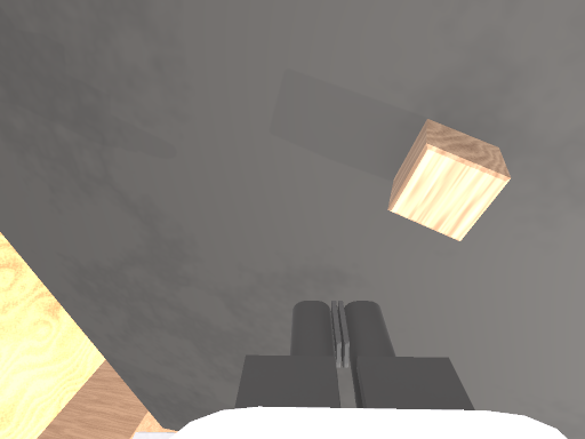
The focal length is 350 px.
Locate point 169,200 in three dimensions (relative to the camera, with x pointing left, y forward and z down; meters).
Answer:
(0.067, 0.191, -0.010)

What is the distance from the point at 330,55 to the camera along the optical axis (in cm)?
12.5

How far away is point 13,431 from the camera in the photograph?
0.424 meters

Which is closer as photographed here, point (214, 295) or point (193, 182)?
point (193, 182)

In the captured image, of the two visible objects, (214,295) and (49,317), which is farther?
(49,317)

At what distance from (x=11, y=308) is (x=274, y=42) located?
1.620 feet

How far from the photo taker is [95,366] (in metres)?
0.524

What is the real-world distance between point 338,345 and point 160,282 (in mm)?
172

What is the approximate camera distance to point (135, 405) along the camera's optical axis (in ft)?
4.334

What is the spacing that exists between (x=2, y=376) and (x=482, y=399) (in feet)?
1.693

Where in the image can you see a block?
(448, 180)

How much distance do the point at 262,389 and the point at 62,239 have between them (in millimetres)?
228

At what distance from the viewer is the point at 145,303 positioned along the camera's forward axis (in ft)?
0.840

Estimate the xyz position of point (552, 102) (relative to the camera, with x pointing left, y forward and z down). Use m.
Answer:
(-0.083, 0.111, -0.037)

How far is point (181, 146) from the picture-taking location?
16.9 centimetres

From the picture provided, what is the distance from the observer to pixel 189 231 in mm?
199

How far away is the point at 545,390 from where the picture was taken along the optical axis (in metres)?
0.177

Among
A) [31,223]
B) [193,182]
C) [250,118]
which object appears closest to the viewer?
[250,118]
